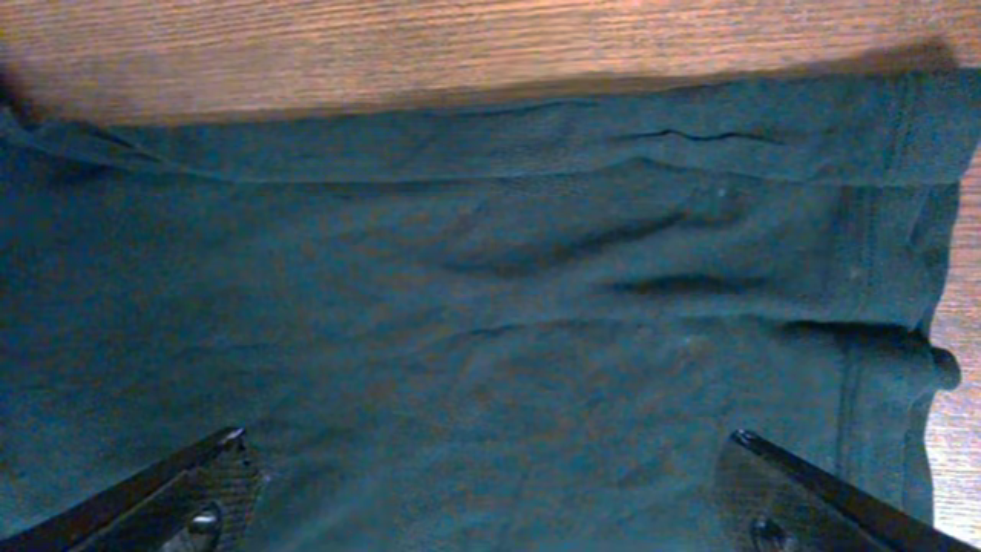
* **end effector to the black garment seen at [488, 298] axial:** 0.108 metres
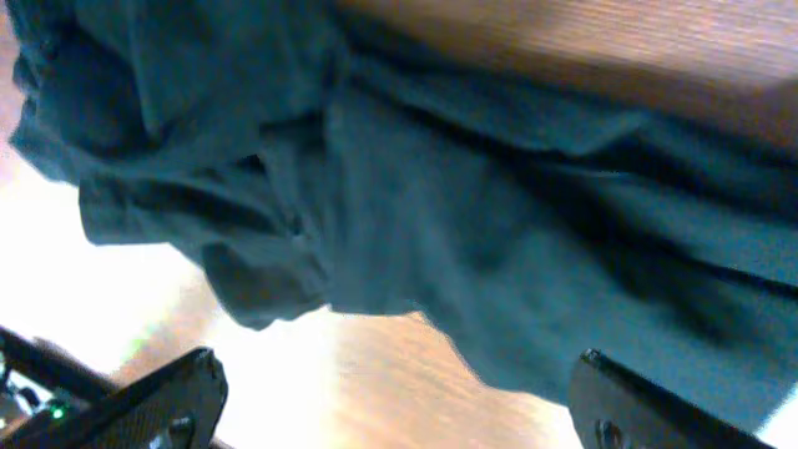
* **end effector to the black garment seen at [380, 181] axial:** 0.063 metres
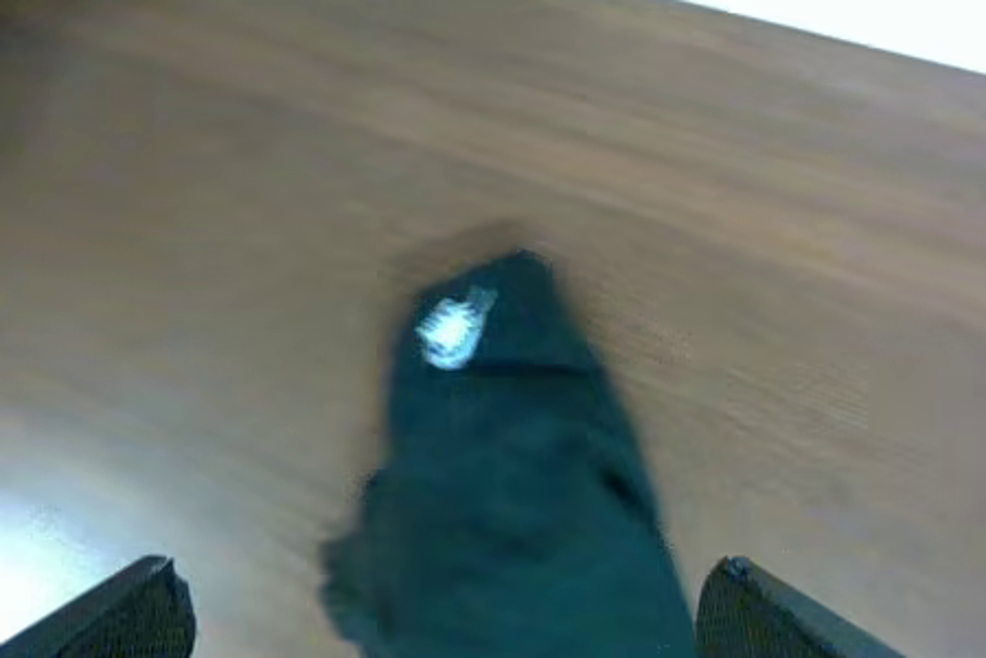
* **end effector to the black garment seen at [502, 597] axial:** 0.182 metres
